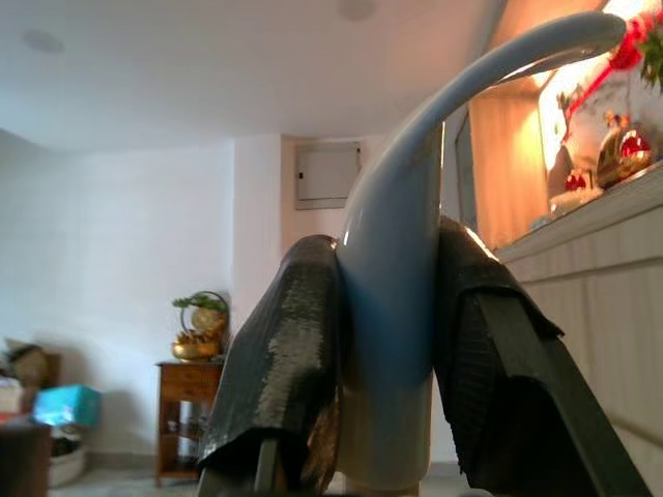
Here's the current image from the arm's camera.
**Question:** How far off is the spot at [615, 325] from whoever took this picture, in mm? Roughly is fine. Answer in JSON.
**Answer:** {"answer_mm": 843}

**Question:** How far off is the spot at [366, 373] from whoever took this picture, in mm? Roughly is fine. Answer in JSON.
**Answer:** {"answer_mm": 82}

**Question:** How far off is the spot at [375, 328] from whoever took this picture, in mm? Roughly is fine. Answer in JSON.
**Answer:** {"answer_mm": 78}

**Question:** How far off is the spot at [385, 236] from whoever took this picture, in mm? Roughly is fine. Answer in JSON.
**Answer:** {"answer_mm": 75}

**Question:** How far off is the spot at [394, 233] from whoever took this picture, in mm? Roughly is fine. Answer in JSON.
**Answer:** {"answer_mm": 75}

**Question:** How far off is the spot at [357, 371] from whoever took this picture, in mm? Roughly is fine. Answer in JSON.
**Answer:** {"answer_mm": 82}

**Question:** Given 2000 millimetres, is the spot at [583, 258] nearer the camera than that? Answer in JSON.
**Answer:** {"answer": true}

